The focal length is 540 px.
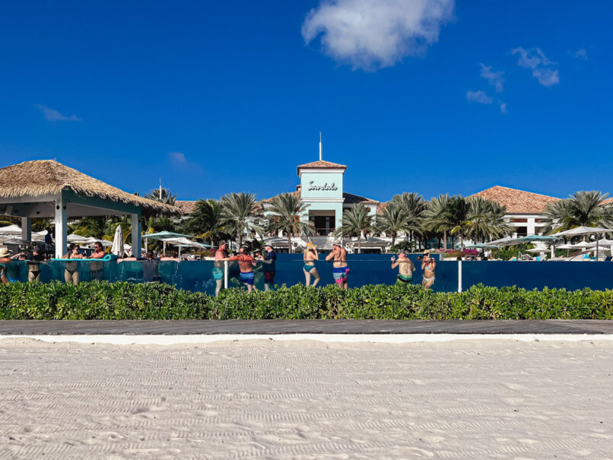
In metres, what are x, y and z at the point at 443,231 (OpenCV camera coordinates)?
(11.75, 0.15, 46.94)

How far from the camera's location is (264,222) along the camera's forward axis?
50.0 m

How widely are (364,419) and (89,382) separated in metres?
2.74

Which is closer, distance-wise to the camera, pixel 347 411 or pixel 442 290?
pixel 347 411

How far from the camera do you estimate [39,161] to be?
17967 millimetres

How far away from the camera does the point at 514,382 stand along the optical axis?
531 cm

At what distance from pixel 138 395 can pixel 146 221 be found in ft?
141

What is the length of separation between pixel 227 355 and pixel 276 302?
252 centimetres

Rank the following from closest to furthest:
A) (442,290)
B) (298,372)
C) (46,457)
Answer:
(46,457)
(298,372)
(442,290)

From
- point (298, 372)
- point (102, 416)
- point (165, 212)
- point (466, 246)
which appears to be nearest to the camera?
point (102, 416)

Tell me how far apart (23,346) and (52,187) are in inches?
383

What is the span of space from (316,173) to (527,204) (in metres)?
24.3

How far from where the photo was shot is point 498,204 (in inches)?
2003

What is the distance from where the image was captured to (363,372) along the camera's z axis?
5675 mm

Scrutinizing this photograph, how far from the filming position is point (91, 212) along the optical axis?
21.0 m

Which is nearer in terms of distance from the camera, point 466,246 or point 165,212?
point 165,212

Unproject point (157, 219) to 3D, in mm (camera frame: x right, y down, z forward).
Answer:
(-13040, -921, 46476)

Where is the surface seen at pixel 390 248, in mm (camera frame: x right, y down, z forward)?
(7618, 1678, 49531)

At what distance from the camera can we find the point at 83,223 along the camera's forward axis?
46435mm

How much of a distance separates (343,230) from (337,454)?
46.8 meters

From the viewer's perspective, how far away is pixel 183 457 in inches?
128

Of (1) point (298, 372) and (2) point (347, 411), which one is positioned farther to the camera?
(1) point (298, 372)

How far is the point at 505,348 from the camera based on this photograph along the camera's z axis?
7.19m
